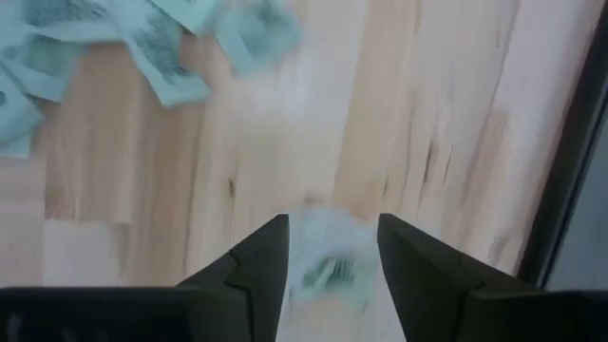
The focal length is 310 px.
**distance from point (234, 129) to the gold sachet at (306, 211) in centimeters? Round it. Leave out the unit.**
Gold sachet not found.

